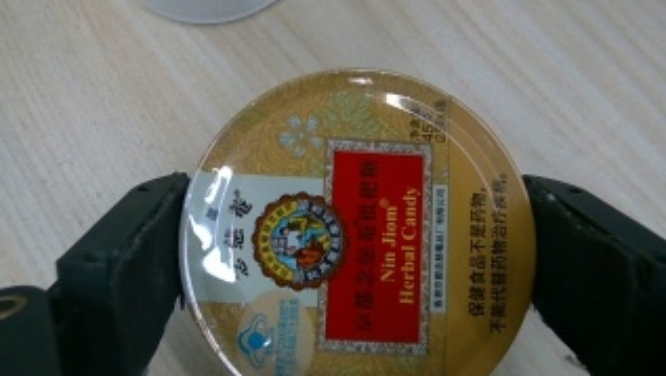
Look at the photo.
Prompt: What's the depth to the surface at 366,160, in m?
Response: 0.079 m or so.

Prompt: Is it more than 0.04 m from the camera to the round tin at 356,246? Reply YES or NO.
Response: YES.

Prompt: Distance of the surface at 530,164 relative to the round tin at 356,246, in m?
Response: About 0.070 m, straight-line.

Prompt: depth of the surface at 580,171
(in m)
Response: 0.125 m.

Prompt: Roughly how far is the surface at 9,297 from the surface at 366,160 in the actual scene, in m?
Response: It's about 0.056 m.

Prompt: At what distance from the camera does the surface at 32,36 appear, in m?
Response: 0.122 m, roughly.

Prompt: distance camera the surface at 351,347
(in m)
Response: The surface at 351,347 sits about 0.077 m away.

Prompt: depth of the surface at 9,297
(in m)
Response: 0.060 m, roughly.

